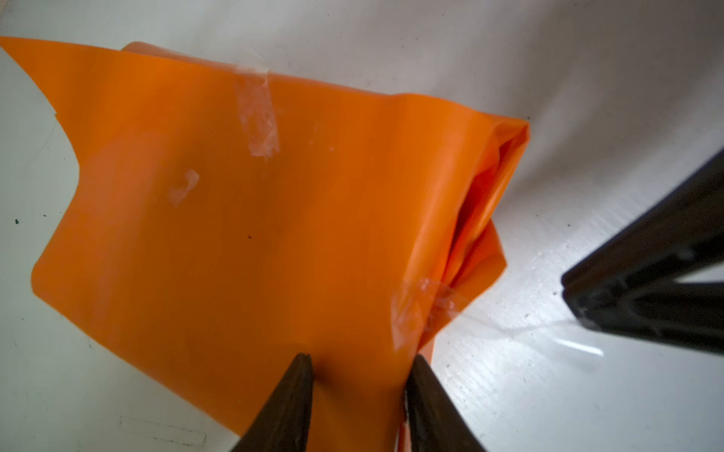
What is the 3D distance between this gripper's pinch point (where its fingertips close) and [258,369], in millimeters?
42

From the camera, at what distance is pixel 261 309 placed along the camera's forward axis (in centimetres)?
10.2

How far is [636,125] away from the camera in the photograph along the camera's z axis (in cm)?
13.2

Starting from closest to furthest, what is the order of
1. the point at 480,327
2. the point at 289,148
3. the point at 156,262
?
the point at 289,148 < the point at 156,262 < the point at 480,327

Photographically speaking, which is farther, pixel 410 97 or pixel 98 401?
pixel 98 401

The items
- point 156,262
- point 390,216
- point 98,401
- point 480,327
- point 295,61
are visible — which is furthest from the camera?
point 98,401

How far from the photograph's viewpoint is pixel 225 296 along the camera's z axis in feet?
0.36

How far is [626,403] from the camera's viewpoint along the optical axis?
0.13 meters

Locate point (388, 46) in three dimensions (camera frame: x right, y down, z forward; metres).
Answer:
(0.018, -0.110, 0.164)

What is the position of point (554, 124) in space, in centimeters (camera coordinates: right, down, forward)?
(10.9, -5.3, 14.1)

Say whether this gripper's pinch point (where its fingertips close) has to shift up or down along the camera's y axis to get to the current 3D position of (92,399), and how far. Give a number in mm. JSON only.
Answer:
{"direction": "down", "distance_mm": 98}

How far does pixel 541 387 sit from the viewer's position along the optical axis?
142mm

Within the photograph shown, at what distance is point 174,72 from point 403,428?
185 mm

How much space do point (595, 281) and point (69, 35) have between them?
42.9 centimetres

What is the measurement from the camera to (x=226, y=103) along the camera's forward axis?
119 millimetres

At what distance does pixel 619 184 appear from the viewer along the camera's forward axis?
0.13m

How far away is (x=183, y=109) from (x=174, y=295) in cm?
8.7

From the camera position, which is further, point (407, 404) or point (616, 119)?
point (616, 119)

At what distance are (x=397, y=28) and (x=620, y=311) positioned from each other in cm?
17.8

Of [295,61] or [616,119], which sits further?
[295,61]

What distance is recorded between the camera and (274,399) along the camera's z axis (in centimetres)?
7.0

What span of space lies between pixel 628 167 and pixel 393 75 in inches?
5.48

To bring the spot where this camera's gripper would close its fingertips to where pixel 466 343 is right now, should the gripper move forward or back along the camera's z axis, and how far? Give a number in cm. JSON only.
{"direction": "forward", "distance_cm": 5.8}

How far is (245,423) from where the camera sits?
0.343 ft

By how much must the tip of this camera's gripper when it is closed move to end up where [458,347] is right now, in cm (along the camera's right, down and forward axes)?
(6.0, 1.8, 5.9)

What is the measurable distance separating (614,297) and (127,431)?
1.137 ft

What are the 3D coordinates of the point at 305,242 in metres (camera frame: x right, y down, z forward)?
(-0.021, 0.006, 0.096)
